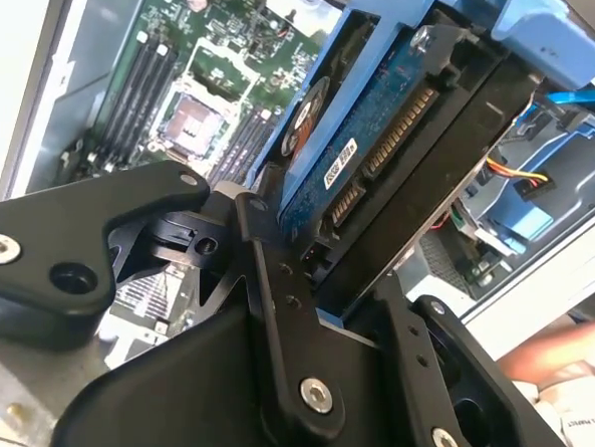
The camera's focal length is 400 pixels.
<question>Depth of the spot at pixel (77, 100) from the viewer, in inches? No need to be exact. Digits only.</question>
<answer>14</answer>
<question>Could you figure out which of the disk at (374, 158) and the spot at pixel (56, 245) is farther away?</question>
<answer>disk at (374, 158)</answer>
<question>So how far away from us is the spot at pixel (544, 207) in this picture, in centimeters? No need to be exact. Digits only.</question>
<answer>36</answer>
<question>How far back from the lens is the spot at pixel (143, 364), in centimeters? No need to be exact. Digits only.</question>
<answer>6</answer>
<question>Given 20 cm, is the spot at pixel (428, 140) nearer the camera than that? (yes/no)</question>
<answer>yes</answer>
